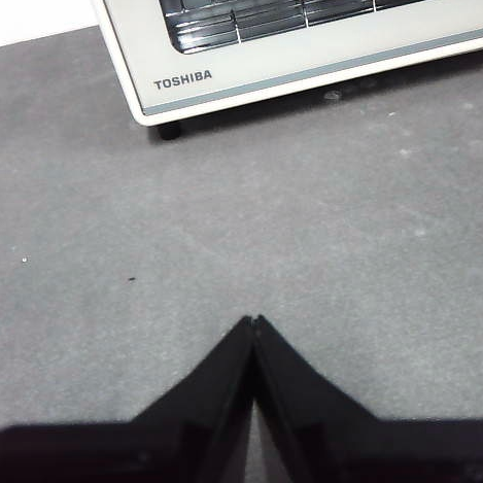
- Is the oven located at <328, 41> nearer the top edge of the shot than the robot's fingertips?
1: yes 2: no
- 1
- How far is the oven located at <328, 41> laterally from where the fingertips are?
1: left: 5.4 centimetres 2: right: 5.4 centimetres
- 2
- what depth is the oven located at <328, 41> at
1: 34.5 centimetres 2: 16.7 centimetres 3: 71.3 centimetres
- 1
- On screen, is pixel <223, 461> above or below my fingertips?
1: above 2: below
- 2
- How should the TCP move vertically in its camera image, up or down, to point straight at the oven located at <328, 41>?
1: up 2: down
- 1
